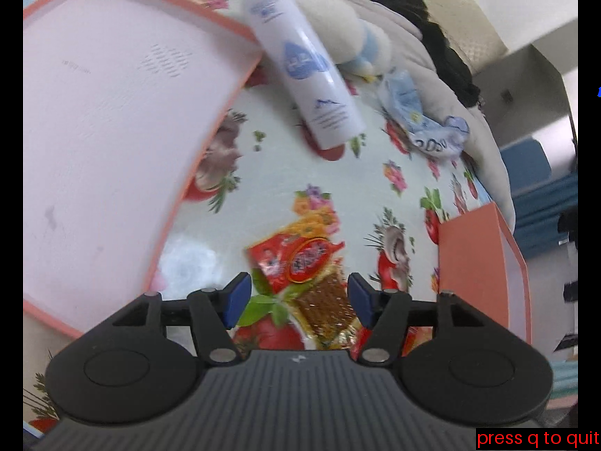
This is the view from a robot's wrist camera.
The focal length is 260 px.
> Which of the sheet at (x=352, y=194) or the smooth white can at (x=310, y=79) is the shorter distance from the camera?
the smooth white can
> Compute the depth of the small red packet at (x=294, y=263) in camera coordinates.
22.0 cm
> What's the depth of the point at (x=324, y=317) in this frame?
22.5 cm
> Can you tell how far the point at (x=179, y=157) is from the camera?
19.4 cm
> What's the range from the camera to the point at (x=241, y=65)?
26.1 cm
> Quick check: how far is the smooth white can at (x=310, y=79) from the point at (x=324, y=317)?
23.2 cm
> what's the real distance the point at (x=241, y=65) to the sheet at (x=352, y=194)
20.4 cm
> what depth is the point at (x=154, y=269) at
14.5 cm
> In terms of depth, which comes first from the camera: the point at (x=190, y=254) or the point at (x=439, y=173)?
the point at (x=190, y=254)
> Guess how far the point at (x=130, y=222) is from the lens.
15.7 cm
